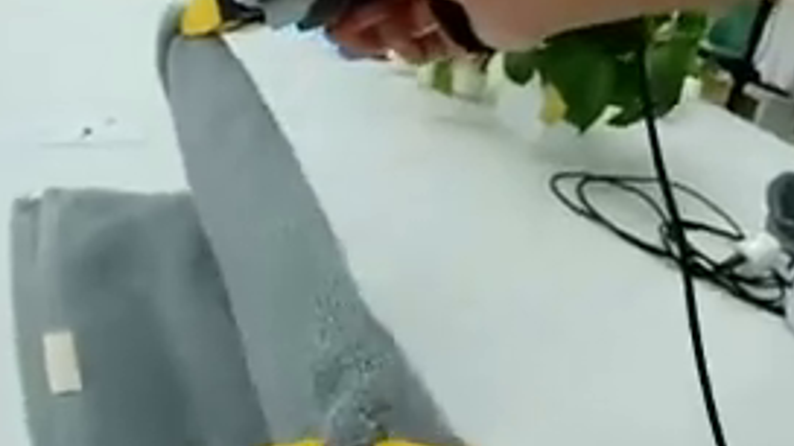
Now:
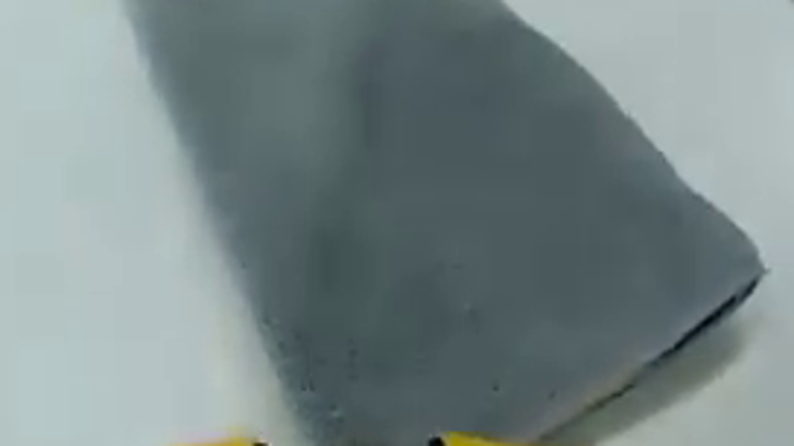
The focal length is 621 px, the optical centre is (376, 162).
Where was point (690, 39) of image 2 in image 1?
[547, 321]
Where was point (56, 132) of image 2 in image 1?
out of view
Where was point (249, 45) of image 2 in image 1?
[114, 306]
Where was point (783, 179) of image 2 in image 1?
out of view
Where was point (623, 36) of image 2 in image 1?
[475, 321]
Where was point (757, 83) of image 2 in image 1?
[611, 362]
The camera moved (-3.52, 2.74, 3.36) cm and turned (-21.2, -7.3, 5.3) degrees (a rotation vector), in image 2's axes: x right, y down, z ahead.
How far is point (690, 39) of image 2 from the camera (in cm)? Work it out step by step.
In image 1: (547, 321)
Lens distortion: too large to triangulate
Depth by eye ≈ 37.6 cm
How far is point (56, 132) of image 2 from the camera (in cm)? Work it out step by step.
In image 1: out of view, so can't triangulate
Depth by eye ≈ 24.5 cm
